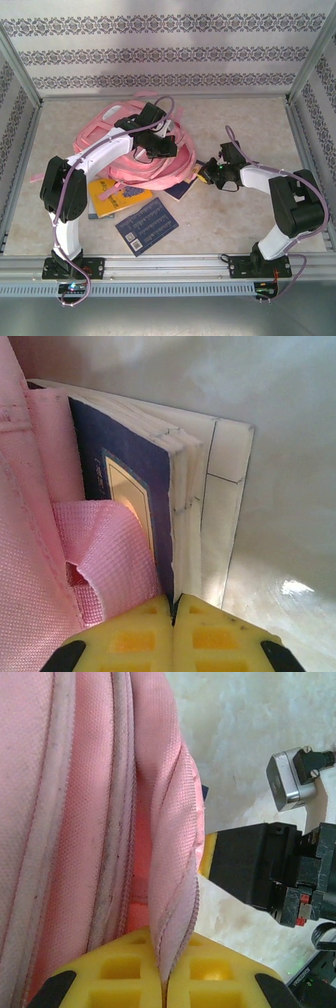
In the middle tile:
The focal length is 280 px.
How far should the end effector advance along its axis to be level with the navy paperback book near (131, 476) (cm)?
1.7 cm.
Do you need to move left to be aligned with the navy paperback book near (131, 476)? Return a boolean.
True
